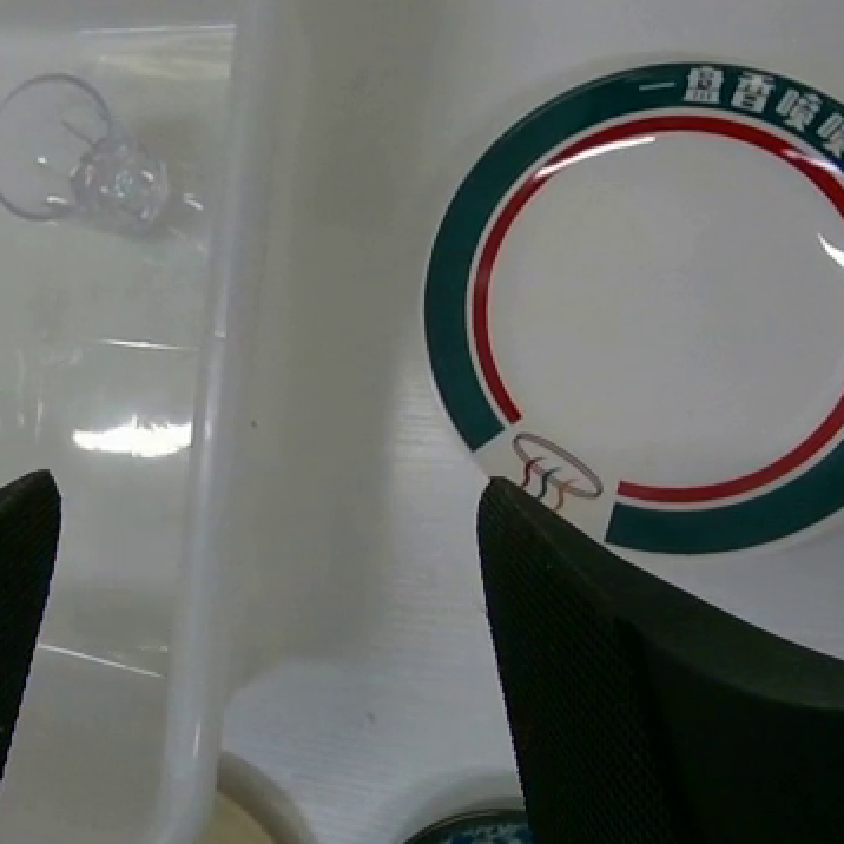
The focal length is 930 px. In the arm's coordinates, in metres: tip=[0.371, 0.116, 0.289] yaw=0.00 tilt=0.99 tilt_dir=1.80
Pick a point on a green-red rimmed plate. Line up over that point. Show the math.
Green-red rimmed plate: pixel (694, 300)
Spot straight below the gripper: (494, 469)
Error right in the picture: about 0.082 m
Error up in the picture: about 0.069 m
Picture right, in the arm's axes = (cos(yaw), sin(yaw)) = (cos(0.00), sin(0.00)) = (1.000, 0.000)
Picture up, in the arm's axes = (-sin(yaw), cos(yaw)) = (0.000, 1.000)
Move = error right * picture right + error up * picture up = 0.082 * (1.000, 0.000) + 0.069 * (0.000, 1.000) = (0.082, 0.069) m
New position = tip + move = (0.371, 0.116) + (0.082, 0.069) = (0.453, 0.185) m
Length of the move = sqrt(0.082^2 + 0.069^2) = 0.107 m
Lined up before the move (within 0.02 m)? 0.107 >= 0.02, so no
